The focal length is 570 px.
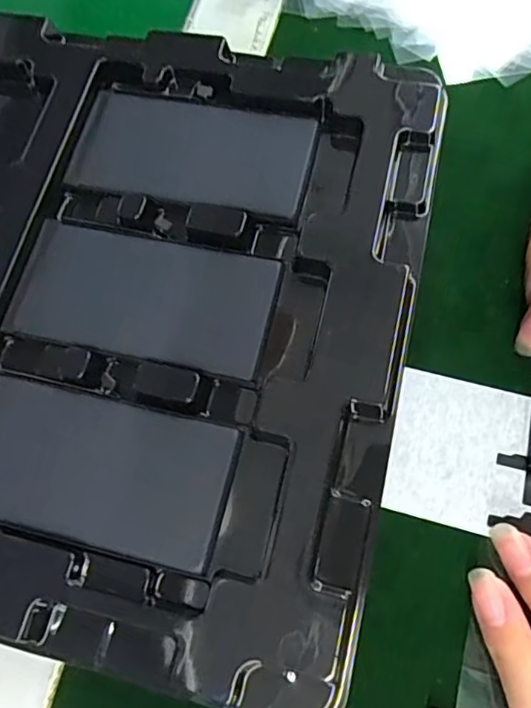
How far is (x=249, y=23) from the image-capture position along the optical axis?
26.6cm

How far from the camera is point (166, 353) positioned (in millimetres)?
186

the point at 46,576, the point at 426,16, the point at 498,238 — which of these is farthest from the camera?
the point at 426,16

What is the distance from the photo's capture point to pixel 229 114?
8.52 inches

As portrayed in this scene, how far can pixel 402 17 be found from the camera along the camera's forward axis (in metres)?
0.262

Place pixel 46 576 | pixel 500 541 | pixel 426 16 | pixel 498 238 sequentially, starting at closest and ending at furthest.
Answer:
pixel 46 576
pixel 500 541
pixel 498 238
pixel 426 16

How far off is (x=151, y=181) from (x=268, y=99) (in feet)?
0.175

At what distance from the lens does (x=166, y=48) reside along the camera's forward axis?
0.727 feet

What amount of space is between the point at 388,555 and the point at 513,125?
0.187 m

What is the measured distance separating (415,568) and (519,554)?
32 millimetres

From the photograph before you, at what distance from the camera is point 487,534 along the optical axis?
0.612ft

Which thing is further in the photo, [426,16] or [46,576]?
[426,16]

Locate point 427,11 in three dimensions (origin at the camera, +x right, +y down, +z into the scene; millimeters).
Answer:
(74, -156, 261)

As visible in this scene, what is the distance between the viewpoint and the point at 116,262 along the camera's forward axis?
0.200 meters

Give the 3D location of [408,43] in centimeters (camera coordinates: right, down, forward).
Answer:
(6.4, -14.0, 25.7)

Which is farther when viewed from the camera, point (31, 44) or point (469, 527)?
point (31, 44)

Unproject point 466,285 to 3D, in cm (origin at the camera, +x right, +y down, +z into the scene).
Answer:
(7.8, -2.6, 22.0)

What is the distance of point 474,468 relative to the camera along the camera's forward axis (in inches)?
7.63

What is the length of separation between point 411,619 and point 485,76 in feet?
0.730

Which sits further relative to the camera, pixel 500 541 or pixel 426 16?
pixel 426 16

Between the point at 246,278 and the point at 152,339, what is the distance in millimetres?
37

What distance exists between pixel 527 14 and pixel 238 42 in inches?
5.12

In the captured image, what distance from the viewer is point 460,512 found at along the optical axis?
19.0cm
